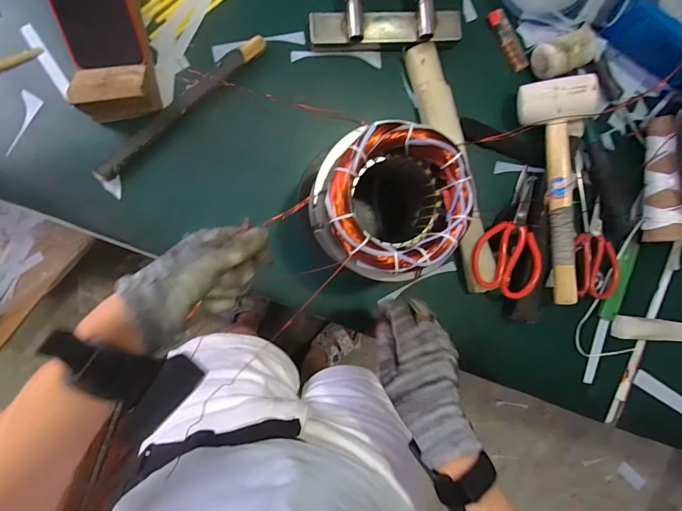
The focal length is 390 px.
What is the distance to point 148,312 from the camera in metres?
0.285

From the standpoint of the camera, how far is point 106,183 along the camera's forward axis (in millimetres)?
488

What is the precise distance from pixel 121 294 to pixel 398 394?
250mm

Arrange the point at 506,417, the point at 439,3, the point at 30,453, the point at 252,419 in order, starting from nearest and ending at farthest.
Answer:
the point at 30,453
the point at 252,419
the point at 439,3
the point at 506,417

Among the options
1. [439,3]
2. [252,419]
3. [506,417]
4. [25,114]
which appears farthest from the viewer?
[506,417]

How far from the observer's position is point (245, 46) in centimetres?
49.2

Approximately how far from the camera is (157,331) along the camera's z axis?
29.7 centimetres

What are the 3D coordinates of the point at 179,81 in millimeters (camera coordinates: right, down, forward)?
(-207, -222, 501)

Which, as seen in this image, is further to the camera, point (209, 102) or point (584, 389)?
point (584, 389)

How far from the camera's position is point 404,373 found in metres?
0.365

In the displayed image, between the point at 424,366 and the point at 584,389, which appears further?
the point at 584,389

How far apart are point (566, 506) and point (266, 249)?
1.743m

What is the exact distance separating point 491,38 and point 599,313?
417 millimetres

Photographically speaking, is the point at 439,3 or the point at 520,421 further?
the point at 520,421

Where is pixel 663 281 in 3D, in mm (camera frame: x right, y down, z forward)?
(471, 38, 573)

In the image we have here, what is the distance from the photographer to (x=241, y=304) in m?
1.114

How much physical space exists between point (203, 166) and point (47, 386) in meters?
0.316

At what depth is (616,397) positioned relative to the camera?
23.06 inches

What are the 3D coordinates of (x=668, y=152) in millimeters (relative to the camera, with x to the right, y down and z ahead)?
(437, -137, 522)

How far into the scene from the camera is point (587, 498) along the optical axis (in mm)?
1459

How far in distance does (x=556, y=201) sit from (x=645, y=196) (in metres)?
0.152

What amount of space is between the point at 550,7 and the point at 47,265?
3.333 ft

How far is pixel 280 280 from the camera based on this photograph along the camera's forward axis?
0.510 metres
